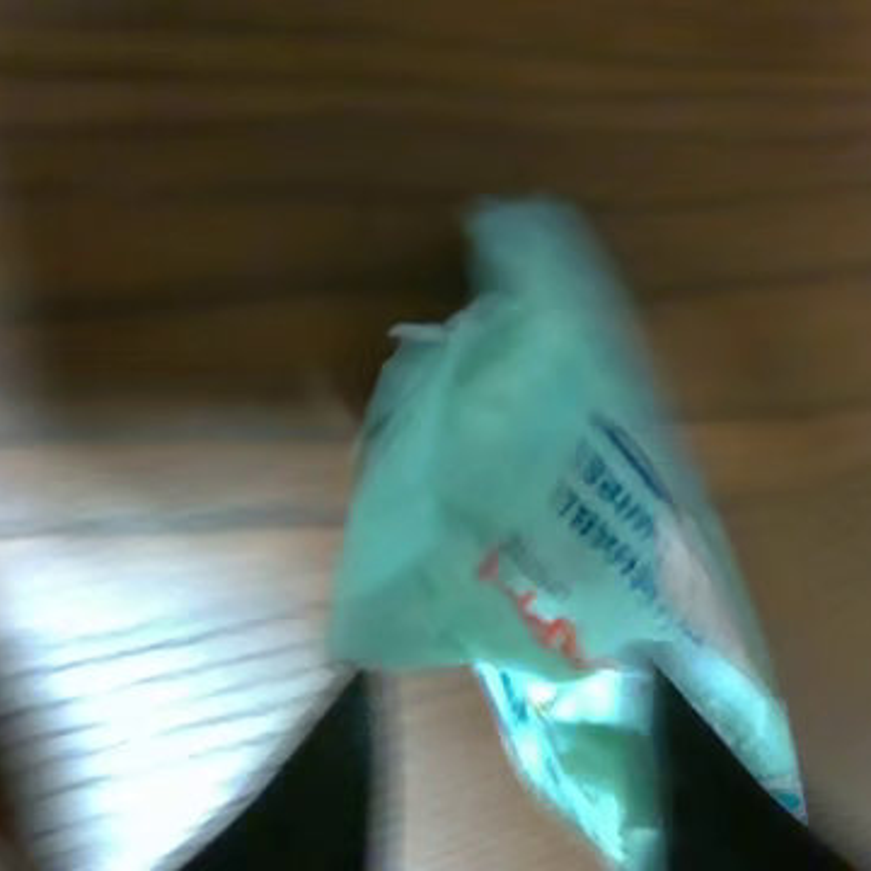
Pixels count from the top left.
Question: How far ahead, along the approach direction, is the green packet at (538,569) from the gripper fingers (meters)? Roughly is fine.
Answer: about 0.02 m

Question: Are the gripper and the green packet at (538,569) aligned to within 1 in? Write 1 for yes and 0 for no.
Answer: 1

